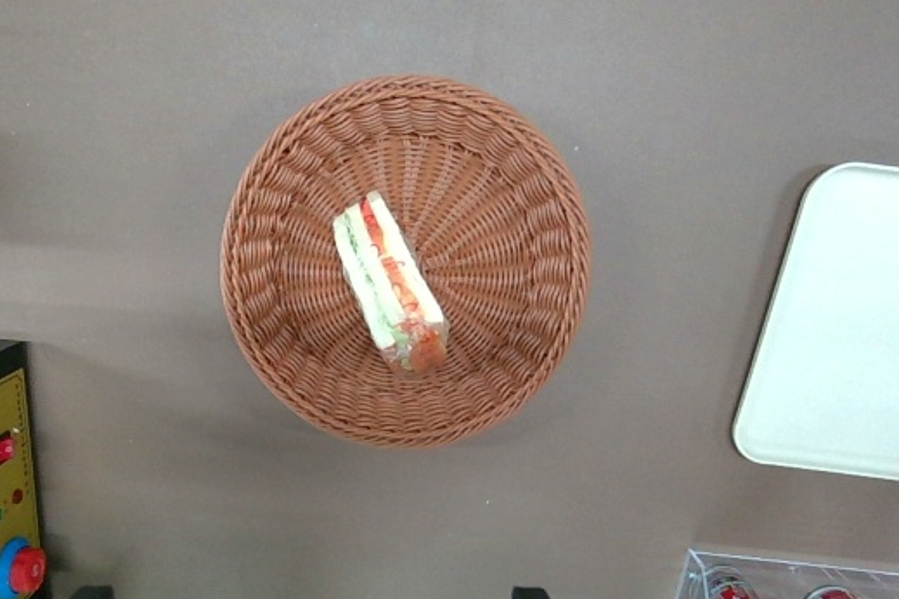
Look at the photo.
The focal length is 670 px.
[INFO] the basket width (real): 29.1 centimetres
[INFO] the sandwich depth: 48.7 centimetres
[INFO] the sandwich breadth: 5.2 centimetres
